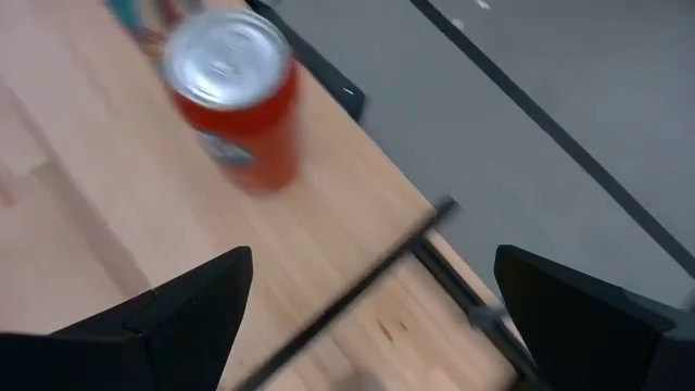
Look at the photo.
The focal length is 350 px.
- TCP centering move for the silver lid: 6.6 cm to the left, 5.7 cm up.
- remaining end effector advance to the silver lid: 7.9 cm.
